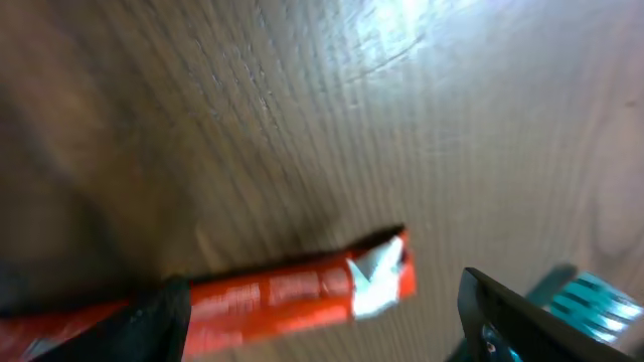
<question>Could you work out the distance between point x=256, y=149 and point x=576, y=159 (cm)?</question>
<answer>15.0 cm.</answer>
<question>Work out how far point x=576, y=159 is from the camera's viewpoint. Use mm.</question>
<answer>152 mm.</answer>
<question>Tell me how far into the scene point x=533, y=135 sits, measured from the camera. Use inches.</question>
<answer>5.3 in.</answer>
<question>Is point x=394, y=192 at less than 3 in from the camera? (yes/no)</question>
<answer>No.</answer>
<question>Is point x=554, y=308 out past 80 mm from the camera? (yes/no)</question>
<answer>Yes.</answer>
